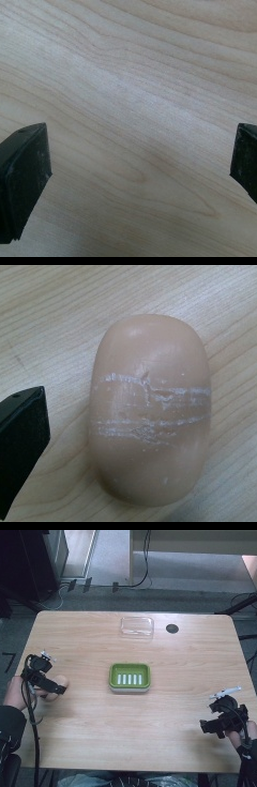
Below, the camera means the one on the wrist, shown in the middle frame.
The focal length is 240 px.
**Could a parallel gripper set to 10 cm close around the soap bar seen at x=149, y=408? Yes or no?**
Yes

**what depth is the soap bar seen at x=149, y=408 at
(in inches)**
4.0 in

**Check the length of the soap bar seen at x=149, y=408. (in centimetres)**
8.8 cm

